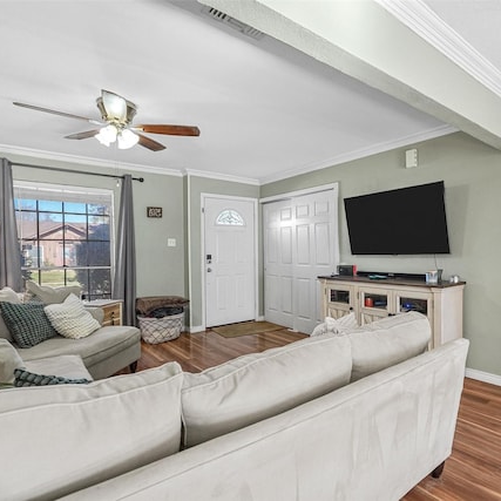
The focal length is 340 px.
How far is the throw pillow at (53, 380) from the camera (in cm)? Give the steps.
Edges: (13, 379), (91, 380)
True size ~ 24.5 cm
Size in the image = sqrt((91 - 13)**2 + (380 - 379)**2) = 78 px
Depth = focal length * true size / size in the image = 340 * 24.5 / 78 = 106.8 cm
